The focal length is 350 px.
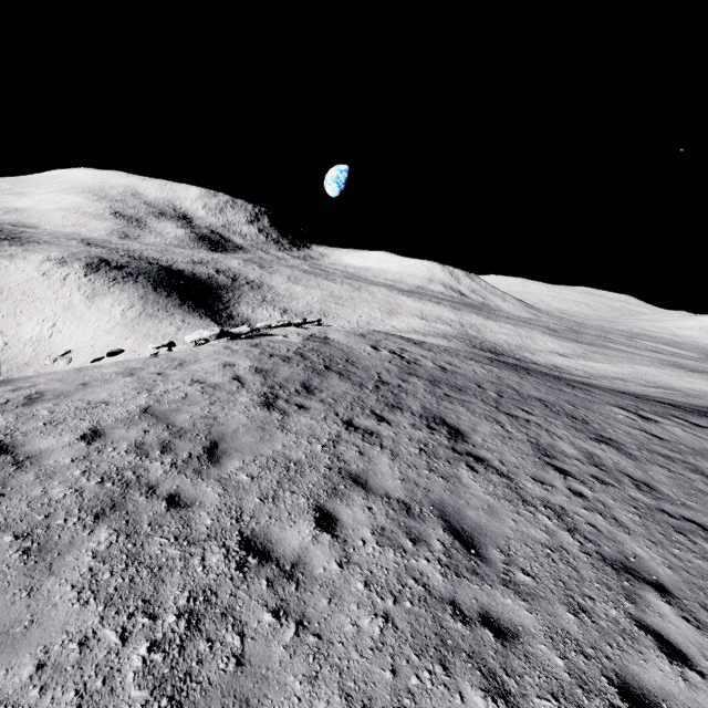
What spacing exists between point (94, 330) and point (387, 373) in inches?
2437

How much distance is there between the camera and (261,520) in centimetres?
467

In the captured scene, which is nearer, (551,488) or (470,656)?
(470,656)

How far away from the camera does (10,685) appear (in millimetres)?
2586

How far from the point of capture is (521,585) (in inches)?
174

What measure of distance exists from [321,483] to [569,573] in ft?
12.0

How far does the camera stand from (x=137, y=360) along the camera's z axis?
11016mm

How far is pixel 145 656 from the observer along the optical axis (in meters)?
2.92

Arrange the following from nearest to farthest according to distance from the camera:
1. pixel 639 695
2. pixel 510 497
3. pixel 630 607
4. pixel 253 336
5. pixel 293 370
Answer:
pixel 639 695, pixel 630 607, pixel 510 497, pixel 293 370, pixel 253 336

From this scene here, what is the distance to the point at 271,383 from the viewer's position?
9.82 m

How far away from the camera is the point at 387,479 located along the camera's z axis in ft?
20.3

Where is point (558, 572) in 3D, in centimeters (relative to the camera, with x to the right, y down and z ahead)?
(275, 294, 477)

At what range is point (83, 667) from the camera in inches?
109

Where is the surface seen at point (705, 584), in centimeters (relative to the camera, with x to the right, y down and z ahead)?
(506, 332, 510)

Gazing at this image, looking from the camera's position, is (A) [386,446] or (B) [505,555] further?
(A) [386,446]

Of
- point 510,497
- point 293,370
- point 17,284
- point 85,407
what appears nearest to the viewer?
point 510,497

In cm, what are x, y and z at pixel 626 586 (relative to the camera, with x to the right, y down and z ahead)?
(366, 312, 475)

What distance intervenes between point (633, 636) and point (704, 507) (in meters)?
5.47

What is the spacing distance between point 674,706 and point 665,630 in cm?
107

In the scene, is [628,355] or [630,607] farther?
[628,355]

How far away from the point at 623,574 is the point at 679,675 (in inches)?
54.9

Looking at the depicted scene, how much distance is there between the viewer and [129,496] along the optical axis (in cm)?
465

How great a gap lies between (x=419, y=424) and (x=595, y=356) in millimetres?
78438
